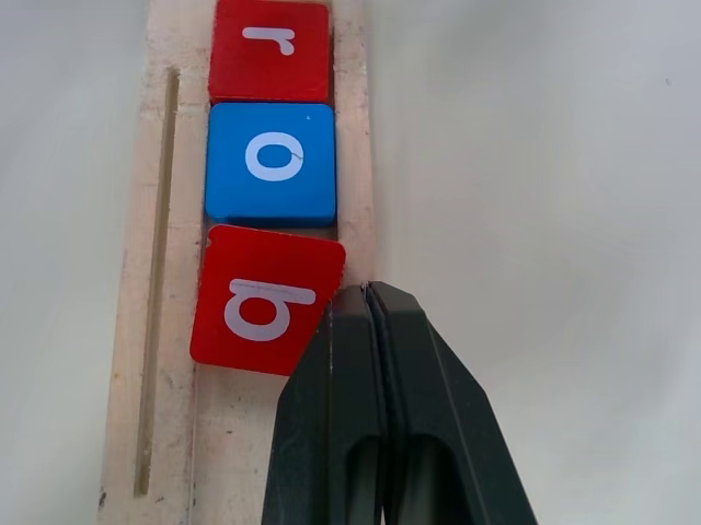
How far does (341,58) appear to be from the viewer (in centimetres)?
11.1

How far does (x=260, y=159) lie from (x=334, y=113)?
0.022 meters

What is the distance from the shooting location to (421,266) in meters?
0.112

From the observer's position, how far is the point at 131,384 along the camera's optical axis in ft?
0.306

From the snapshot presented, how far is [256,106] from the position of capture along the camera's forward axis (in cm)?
10.7

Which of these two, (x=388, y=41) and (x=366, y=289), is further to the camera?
(x=388, y=41)

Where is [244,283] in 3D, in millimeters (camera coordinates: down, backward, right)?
(5, -95, -22)

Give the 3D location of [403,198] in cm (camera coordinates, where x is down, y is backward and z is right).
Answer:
(-1.7, -11.6, 1.6)

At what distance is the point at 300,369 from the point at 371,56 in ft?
0.316

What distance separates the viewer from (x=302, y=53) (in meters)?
0.108

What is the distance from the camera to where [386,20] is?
0.414ft

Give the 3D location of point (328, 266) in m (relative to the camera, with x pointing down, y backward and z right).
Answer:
(0.001, -0.095, -0.004)

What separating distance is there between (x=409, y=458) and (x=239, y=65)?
0.098m

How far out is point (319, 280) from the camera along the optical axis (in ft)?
0.311

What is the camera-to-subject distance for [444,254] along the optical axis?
11.2 centimetres

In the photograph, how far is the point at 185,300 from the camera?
99 millimetres

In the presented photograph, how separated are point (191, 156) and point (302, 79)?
34 mm

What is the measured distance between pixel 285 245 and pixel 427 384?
1.85 inches
